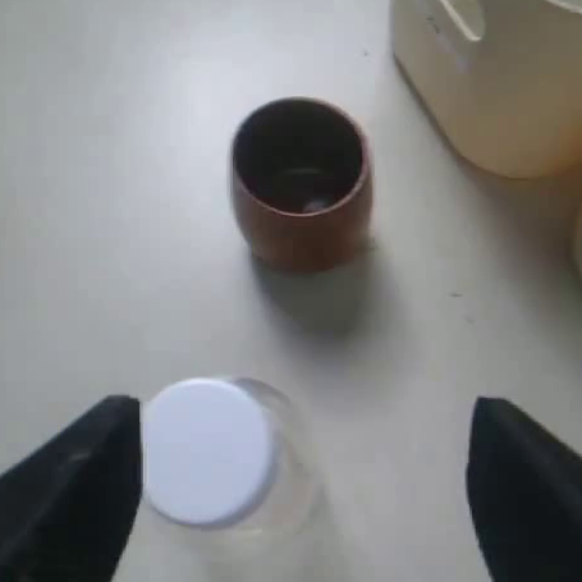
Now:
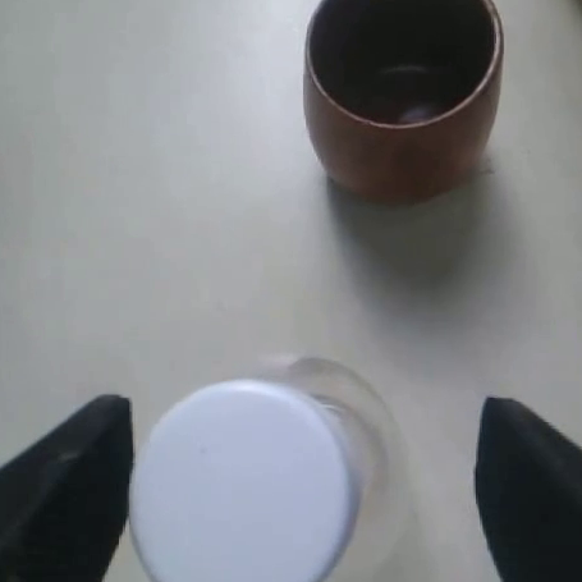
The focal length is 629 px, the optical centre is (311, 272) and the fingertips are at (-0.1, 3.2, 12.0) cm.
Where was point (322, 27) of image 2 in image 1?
[243, 140]
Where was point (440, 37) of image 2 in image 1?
[329, 150]
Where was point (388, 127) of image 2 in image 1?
[293, 215]
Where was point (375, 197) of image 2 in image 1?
[288, 268]
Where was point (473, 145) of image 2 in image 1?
[357, 228]
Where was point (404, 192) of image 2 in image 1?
[310, 264]
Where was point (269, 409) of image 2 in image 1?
[225, 398]
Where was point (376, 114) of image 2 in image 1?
[284, 205]
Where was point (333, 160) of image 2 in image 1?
[254, 240]
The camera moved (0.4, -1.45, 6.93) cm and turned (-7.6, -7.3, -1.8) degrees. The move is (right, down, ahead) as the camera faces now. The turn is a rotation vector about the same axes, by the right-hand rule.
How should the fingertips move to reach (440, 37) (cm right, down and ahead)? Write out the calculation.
Match in image 1: (329, 150)
Lens distortion: small
With the camera's turn undone = (329, 150) rotated by (7.6, 7.3, 1.8) degrees = (418, 60)
Parallax in y = 60 − 37 = 23 px
Pixels from centre = 60 − 272 = -212 px
Depth = (focal length × move down − pixels from centre × move ahead) ÷ parallax = (629 × (-1.45) − (-212) × 6.93) ÷ 23 = (-912.05 − (-1469.16)) ÷ 23 = 557.11 ÷ 23 = 24.2 cm
Right of the camera = (x − centre x) × depth ÷ focal length = (440 − 311) × 24.2 ÷ 629 = 5.0 cm
Down from the camera = (y − centre y) × depth ÷ focal length = (37 − 272) × 24.2 ÷ 629 = -9.0 cm
Offset = (right, down, depth) − fingertips = (5.0, -9.0, 24.2) − (-0.1, 3.2, 12.0) = (5.1, -12.2, 12.2) cm
Between the fingers? no
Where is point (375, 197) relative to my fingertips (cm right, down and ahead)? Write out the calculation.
Match in image 1: (288, 268)
Lens distortion: small, but there's too little parallax to triangulate reliably
Depth ≈ 25.5 cm
Right of the camera = (x − centre x) × depth ÷ focal length = (375 − 311) × 25.5 ÷ 629 = 2.6 cm
Down from the camera = (y − centre y) × depth ÷ focal length = (197 − 272) × 25.5 ÷ 629 = -3.0 cm
Offset = (right, down, depth) − fingertips = (2.6, -3.0, 25.5) − (-0.1, 3.2, 12.0) = (2.7, -6.2, 13.5) cm
Between the fingers? no
